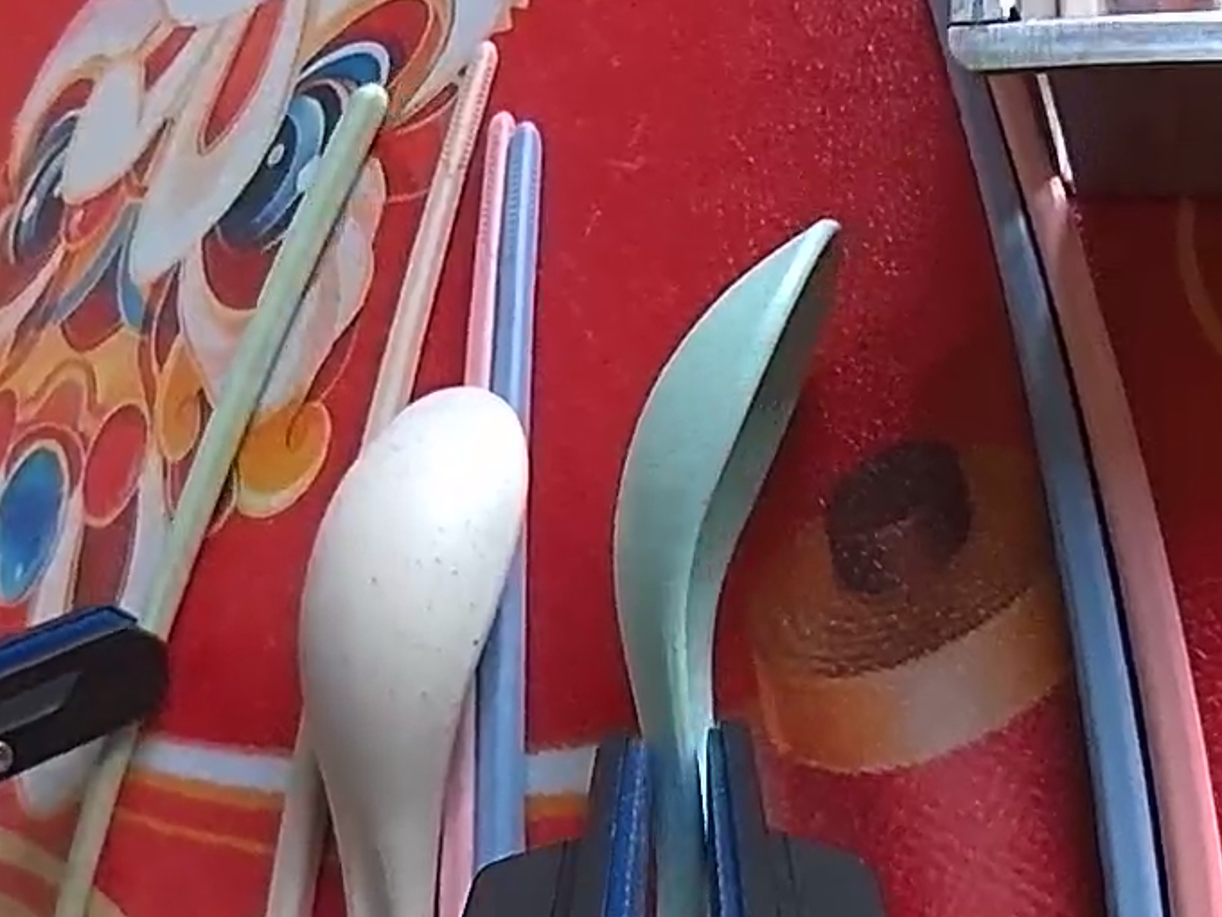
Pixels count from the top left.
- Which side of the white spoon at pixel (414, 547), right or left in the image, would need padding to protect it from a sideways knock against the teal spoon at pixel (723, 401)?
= right
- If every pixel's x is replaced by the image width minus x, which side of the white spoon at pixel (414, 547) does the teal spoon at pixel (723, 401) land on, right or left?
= left
